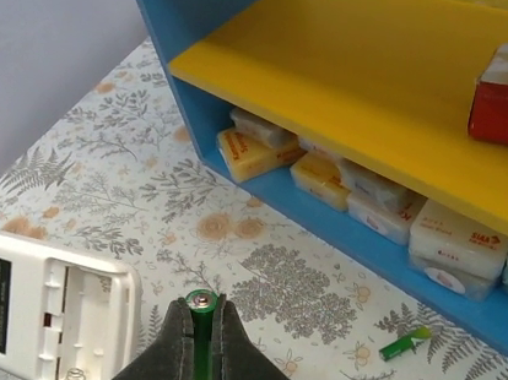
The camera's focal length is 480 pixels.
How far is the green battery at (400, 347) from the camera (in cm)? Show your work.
Real size ≈ 4.6 cm
Endpoints: (381, 358), (430, 332)
Size in pixels = sqrt((430 - 381)^2 + (358 - 332)^2) = 55 px
Depth = focal length * real size / size in pixels = 480 * 4.6 / 55 = 40.1 cm
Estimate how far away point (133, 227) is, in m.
0.570
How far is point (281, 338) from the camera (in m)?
0.429
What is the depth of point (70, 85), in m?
0.812
